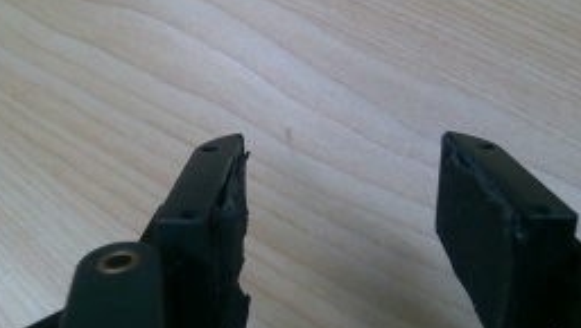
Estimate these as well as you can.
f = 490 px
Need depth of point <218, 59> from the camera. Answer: 16 cm
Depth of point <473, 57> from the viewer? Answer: 15 cm
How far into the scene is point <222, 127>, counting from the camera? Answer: 15 cm
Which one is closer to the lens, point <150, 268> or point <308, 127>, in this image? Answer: point <150, 268>
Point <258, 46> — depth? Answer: 16 cm
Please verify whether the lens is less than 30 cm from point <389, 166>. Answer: yes
